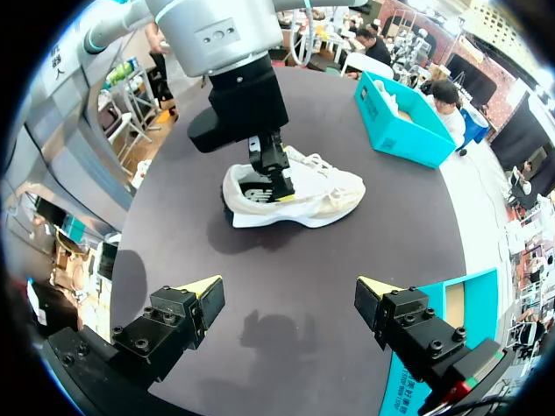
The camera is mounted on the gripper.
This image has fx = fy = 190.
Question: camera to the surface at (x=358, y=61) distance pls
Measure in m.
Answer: ~1.094 m

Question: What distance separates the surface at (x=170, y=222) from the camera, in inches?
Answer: ~14.0 in

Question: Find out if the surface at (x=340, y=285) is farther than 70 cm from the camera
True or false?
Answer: False

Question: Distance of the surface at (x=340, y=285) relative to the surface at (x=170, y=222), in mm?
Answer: ~375 mm

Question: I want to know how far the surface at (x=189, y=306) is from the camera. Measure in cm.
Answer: ~7.1 cm

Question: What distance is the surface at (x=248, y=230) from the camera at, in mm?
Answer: ~359 mm

